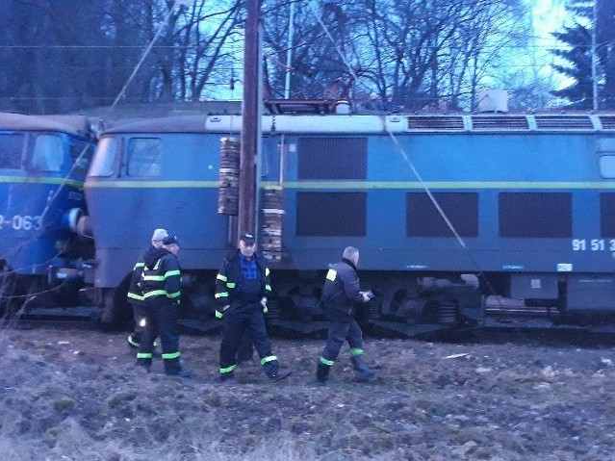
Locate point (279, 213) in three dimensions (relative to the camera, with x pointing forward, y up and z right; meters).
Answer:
(11.32, 0.25, -0.41)

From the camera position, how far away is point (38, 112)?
26.7 meters

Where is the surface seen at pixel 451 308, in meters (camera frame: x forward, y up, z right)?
(12.02, -1.23, 2.27)

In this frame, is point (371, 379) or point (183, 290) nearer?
point (371, 379)

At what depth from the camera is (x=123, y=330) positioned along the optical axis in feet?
42.4

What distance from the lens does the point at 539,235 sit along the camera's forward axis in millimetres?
11474

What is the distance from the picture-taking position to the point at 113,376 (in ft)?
27.5

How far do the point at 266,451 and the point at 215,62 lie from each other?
2305 cm

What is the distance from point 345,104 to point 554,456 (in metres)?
7.57

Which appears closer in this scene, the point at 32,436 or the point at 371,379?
the point at 32,436

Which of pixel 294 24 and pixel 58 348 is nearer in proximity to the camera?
pixel 58 348

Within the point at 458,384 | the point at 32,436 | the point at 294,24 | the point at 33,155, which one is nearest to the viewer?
the point at 32,436

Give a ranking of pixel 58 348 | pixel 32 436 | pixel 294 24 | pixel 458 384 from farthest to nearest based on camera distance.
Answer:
1. pixel 294 24
2. pixel 58 348
3. pixel 458 384
4. pixel 32 436

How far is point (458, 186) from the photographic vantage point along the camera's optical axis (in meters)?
11.6

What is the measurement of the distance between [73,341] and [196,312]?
6.03 ft

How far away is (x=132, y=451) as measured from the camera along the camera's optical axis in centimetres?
604

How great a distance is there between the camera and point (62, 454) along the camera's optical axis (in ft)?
19.6

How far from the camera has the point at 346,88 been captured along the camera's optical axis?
1294 centimetres

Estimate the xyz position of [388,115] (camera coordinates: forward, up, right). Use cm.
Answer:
(1201, 181, 127)

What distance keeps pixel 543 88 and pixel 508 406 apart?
2211 cm

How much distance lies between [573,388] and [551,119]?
16.0 ft

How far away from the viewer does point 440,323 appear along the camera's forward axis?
12.1 metres

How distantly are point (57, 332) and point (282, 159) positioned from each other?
453 cm
